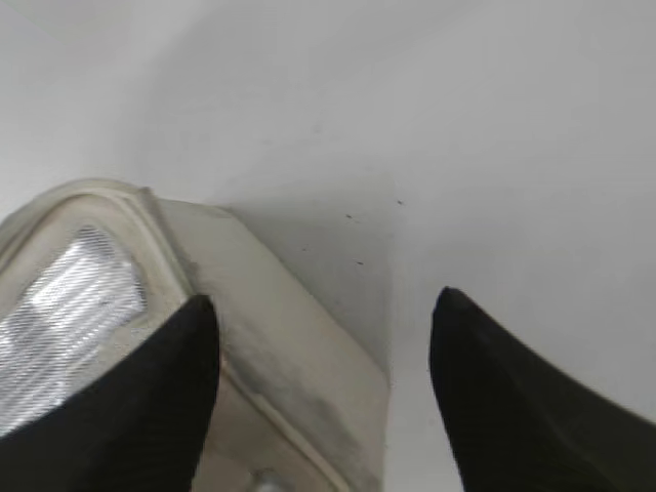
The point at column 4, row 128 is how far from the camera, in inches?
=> 12.3 inches
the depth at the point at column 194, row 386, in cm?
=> 10.0 centimeters
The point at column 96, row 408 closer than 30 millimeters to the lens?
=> no
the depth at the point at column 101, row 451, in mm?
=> 63 millimeters
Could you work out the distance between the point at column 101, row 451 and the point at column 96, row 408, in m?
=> 0.013 meters
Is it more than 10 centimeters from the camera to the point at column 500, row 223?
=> yes
